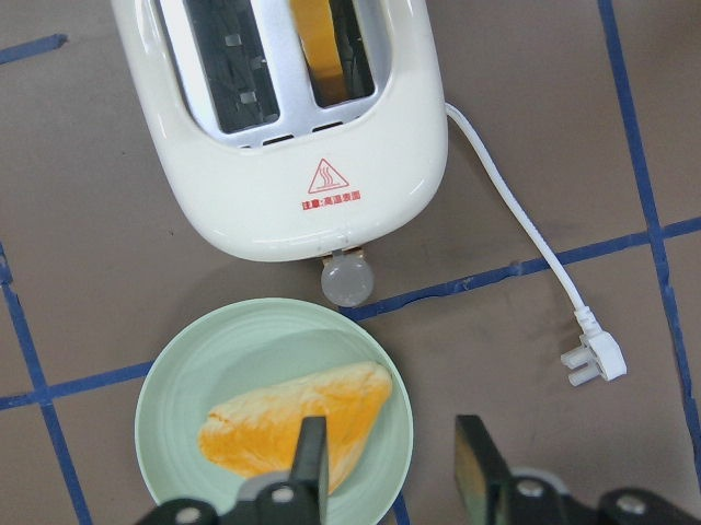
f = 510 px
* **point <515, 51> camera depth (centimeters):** 36.5
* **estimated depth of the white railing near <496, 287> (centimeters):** can't see any white railing
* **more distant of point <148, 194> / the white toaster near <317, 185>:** point <148, 194>
